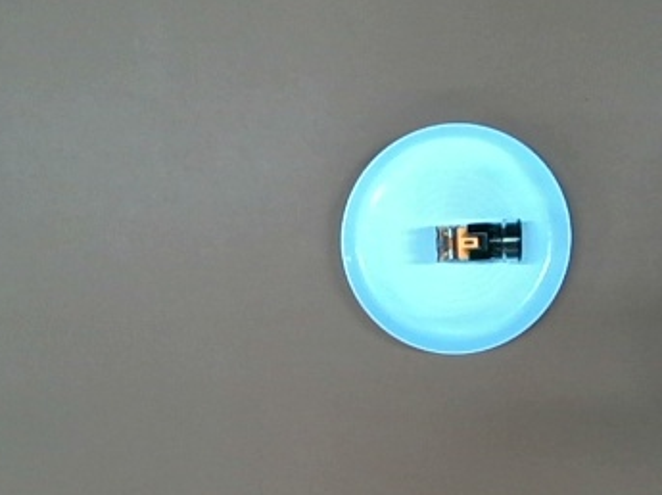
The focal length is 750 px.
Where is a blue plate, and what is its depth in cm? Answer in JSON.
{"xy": [448, 175], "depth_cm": 60.7}
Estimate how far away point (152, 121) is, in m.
0.616
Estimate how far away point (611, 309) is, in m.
0.627
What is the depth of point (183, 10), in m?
0.601
